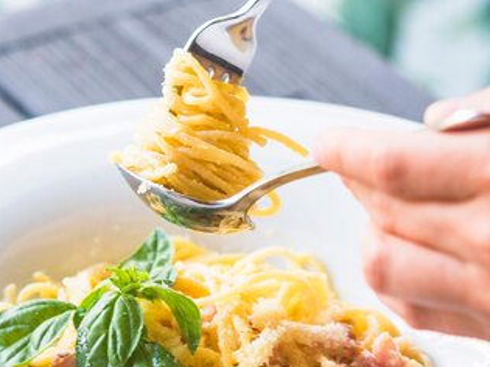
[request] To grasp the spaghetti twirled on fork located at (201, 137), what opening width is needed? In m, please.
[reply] 0.045 m.
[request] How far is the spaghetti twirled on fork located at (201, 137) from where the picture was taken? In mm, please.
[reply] 766 mm.
